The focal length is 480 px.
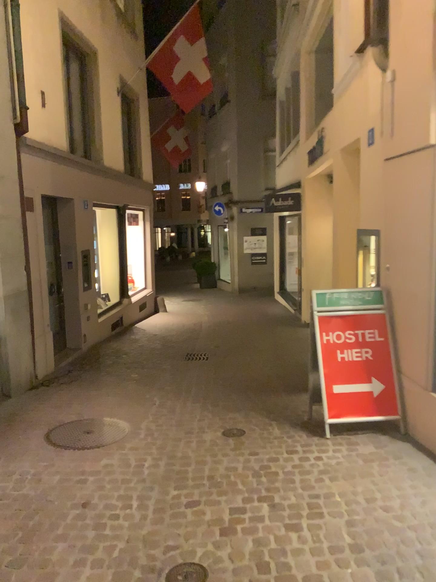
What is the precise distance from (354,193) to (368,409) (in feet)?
7.08

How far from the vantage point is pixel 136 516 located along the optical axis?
2.83 m

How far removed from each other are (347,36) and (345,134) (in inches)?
35.2

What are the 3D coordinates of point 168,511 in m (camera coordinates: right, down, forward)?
(-0.29, 1.35, 2.86)

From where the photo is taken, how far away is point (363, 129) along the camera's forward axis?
14.4 ft

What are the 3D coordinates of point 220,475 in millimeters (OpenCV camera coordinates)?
(22, 1303, 3295)

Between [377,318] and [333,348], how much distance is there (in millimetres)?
436

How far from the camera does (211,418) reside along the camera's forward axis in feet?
14.6

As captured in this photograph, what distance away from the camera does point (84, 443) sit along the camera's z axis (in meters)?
3.89

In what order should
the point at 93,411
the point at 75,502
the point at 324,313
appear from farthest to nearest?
1. the point at 93,411
2. the point at 324,313
3. the point at 75,502

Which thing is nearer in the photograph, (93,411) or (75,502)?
(75,502)

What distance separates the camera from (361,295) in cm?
416

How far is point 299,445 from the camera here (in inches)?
147

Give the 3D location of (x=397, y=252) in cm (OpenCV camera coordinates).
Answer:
(144, -26, 384)

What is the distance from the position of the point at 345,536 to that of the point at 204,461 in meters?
1.28

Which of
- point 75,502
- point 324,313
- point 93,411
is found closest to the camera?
point 75,502

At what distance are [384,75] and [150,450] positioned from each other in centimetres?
353

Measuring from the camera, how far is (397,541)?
7.97ft

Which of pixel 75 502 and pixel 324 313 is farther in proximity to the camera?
pixel 324 313

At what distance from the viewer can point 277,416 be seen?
4.44 m

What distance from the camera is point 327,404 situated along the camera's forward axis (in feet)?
12.8

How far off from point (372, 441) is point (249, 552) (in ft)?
5.49
